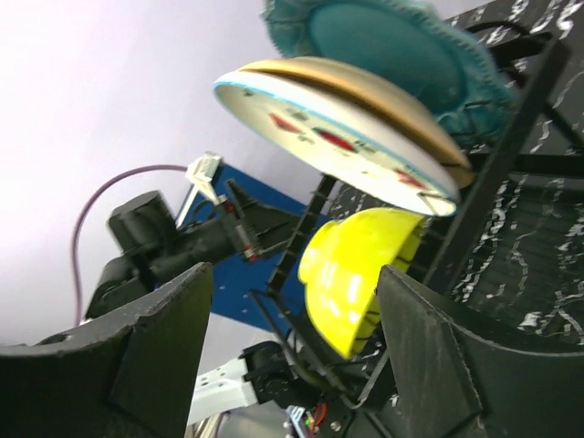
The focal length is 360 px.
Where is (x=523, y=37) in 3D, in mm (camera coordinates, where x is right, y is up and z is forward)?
(145, 118, 225)

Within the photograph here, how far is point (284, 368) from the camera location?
546 millimetres

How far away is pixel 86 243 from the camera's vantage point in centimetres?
71.7

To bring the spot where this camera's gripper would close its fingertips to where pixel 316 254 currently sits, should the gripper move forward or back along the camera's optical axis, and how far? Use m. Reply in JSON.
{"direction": "forward", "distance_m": 0.099}

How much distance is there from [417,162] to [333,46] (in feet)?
0.51

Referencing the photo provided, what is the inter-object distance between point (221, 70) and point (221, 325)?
0.58 metres

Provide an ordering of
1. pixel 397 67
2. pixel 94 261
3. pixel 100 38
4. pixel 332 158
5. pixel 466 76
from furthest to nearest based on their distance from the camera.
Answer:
pixel 94 261
pixel 100 38
pixel 332 158
pixel 397 67
pixel 466 76

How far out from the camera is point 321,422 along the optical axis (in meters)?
0.59

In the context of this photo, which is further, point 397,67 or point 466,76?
point 397,67

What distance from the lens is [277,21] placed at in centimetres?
27.7

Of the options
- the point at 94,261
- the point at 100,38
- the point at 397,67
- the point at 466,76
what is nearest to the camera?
the point at 466,76

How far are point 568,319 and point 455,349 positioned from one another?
38.3cm

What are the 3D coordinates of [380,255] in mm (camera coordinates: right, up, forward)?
(50, -19, 212)

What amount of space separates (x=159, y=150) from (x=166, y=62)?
6.75 inches

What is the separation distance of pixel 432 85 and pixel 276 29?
0.13 meters

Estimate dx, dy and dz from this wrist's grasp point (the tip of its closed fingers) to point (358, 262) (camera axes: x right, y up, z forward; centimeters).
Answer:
(4.0, -0.5, 7.0)

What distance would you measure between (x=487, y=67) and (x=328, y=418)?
55.7 cm

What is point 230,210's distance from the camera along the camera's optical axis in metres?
0.45

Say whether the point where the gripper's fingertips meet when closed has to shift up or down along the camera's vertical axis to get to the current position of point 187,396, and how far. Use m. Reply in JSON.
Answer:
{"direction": "down", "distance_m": 0.037}

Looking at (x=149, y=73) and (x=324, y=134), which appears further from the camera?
(x=149, y=73)

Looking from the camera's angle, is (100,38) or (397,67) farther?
(100,38)

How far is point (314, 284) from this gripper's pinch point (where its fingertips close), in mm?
96

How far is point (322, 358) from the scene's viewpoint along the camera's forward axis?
27.2 centimetres

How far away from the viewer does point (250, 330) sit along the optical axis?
35.37 inches

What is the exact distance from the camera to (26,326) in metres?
0.71

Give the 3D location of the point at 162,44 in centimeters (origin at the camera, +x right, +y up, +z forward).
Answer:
(-25.8, 34.8, 68.9)

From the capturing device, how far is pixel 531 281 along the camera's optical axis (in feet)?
1.33
